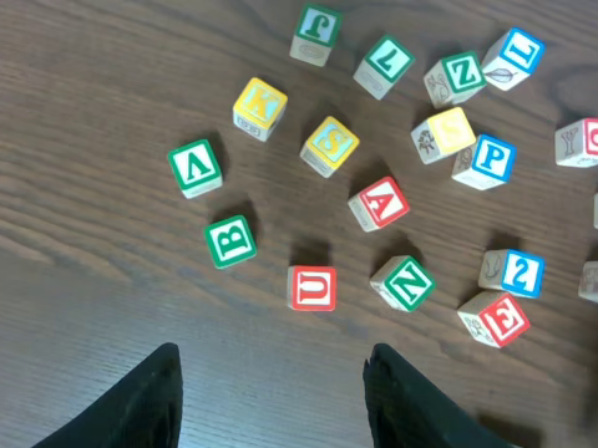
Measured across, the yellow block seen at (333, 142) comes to 2.9 cm.
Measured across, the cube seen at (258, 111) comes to 3.3 cm.
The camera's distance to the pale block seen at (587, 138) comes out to 31.2 cm.
